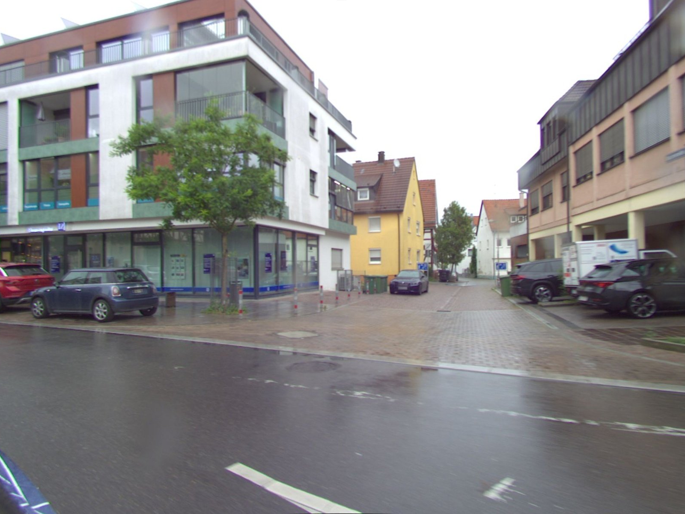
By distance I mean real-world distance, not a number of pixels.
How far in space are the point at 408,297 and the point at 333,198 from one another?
7.20 metres

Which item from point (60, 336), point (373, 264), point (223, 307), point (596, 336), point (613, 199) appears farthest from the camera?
point (373, 264)

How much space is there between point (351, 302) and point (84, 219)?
40.0ft

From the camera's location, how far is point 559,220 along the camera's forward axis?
25328mm

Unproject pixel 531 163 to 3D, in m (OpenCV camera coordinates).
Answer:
(12.79, -6.12, 28.74)

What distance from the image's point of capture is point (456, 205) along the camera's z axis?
4899cm

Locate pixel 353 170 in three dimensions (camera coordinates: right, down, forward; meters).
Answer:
(0.74, -5.78, 29.29)

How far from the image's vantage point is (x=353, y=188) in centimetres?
2875

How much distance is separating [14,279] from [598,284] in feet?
55.3

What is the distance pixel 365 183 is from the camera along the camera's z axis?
3929cm

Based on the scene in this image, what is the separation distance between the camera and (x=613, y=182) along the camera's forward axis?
1608 cm

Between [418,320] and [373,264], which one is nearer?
[418,320]

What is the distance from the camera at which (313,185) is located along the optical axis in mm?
22700

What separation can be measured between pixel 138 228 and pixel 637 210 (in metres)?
19.0

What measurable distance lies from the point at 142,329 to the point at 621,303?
463 inches

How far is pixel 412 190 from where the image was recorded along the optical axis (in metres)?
40.3

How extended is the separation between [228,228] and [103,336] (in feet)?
15.1

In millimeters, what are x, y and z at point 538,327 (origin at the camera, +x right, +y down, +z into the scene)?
(4677, 1643, 10195)

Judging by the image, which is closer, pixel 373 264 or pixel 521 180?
pixel 521 180

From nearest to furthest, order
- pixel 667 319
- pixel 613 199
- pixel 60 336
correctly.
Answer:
pixel 60 336, pixel 667 319, pixel 613 199

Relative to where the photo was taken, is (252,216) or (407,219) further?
(407,219)

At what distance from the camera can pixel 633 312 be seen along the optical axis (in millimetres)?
10583

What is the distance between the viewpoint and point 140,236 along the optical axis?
20116mm
